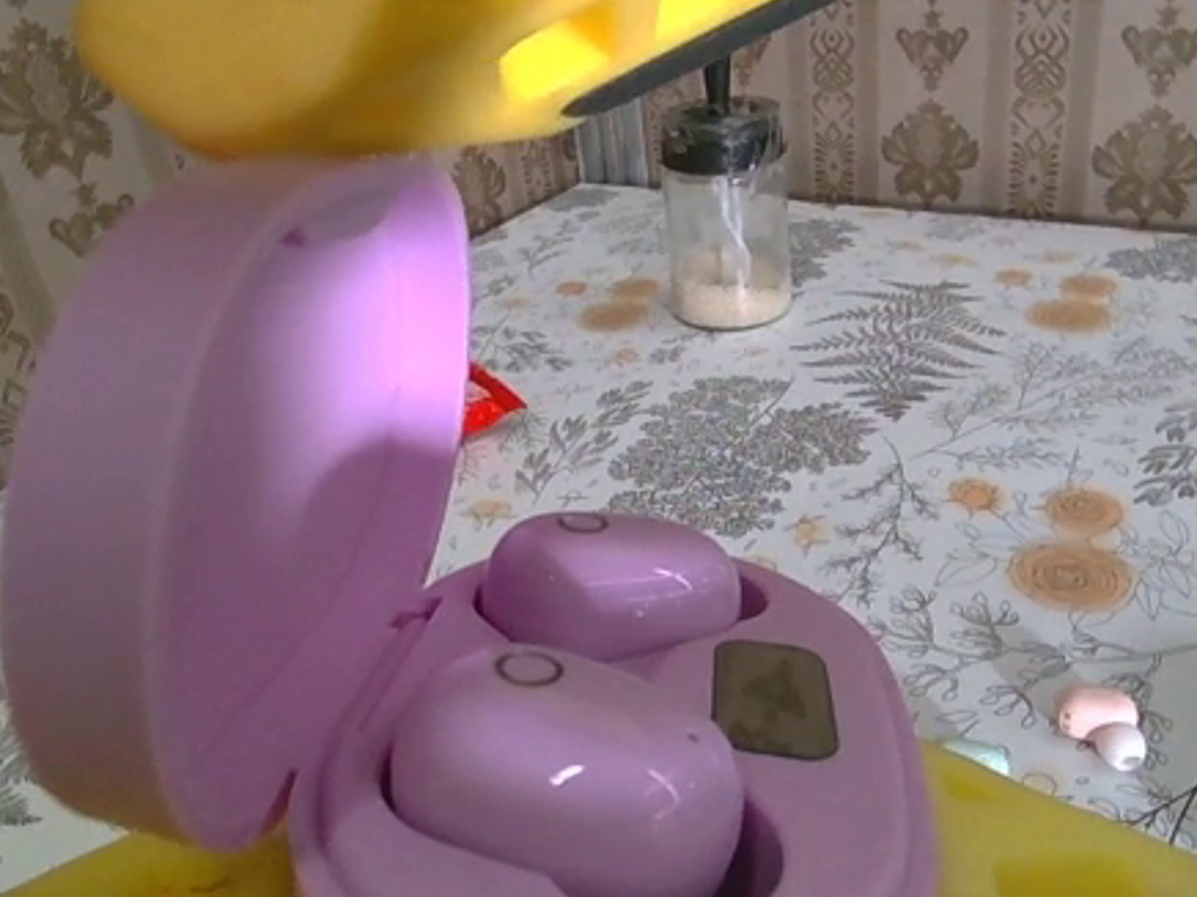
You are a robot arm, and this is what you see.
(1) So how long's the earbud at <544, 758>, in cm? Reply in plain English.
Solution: I'd guess 2 cm.
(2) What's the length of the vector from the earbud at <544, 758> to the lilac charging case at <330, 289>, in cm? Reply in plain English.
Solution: It comes to 4 cm.
